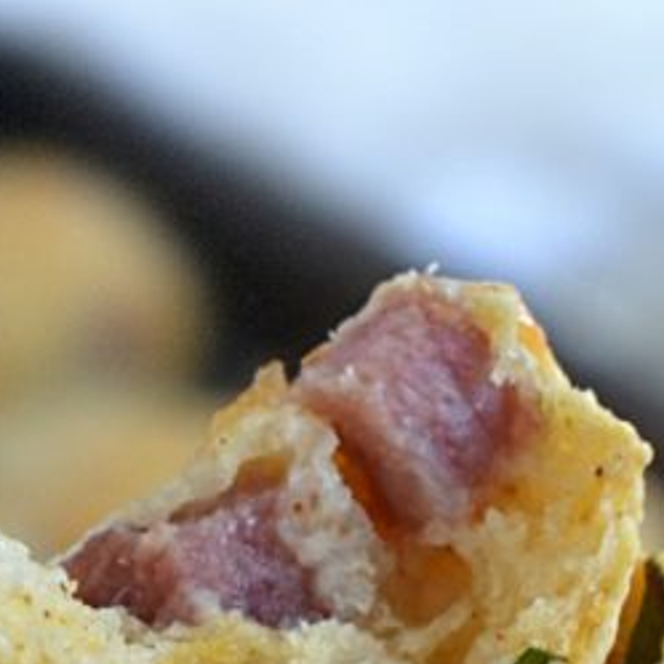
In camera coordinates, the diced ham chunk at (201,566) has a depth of 8.1 inches.
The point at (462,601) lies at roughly 8.1 inches from the camera.
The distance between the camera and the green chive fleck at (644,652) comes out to 8.4 inches.
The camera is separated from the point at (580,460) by 8.0 inches.
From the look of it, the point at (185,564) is 8.1 inches from the camera.
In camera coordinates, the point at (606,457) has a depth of 8.0 inches.
